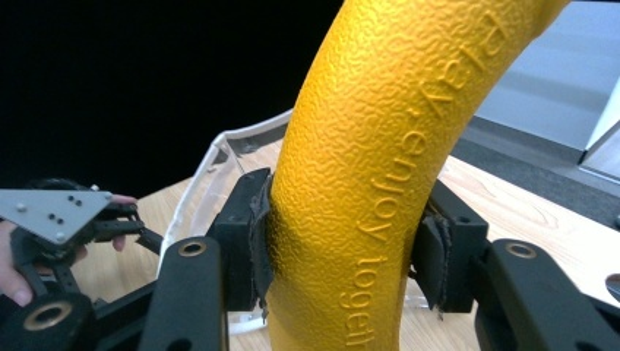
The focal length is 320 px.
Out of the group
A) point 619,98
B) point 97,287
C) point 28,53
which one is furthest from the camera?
point 619,98

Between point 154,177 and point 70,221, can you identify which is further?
point 154,177

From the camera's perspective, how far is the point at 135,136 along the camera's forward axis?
44.86 inches

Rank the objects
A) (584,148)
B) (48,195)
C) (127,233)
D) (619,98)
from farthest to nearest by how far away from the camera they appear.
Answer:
(584,148)
(619,98)
(127,233)
(48,195)

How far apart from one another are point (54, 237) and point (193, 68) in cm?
97.2

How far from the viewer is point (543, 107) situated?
1.500 metres

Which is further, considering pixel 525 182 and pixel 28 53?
pixel 525 182

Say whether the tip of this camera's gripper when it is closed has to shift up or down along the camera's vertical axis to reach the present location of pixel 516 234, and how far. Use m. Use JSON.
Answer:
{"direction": "down", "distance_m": 0.070}

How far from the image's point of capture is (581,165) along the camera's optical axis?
4.713 feet

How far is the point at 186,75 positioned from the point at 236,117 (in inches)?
10.10

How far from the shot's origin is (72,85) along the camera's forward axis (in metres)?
0.966

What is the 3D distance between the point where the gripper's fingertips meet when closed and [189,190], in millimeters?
223

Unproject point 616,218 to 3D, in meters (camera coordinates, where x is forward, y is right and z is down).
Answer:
(1.238, 1.201, 0.170)

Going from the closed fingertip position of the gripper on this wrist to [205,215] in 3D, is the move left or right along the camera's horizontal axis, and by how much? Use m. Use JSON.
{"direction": "left", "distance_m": 0.119}

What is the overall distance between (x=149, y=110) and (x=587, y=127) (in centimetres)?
179.1

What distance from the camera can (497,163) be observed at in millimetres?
1600

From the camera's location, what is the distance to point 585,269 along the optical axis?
1.182 feet

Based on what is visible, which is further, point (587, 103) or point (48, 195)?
point (587, 103)

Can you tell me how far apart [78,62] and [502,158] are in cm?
183.3

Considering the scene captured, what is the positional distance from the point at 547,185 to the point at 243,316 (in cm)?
159.2

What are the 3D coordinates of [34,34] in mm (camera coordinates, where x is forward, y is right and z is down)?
(860, -748, -383)

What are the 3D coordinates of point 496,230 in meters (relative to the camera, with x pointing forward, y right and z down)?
(0.415, 0.245, 0.073)

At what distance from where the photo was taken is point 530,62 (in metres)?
1.480

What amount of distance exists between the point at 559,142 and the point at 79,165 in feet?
6.641

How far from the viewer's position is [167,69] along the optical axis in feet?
3.533

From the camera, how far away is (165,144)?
3.961 ft

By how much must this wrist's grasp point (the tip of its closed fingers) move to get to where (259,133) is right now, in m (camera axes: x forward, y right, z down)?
(0.218, -0.061, -0.049)
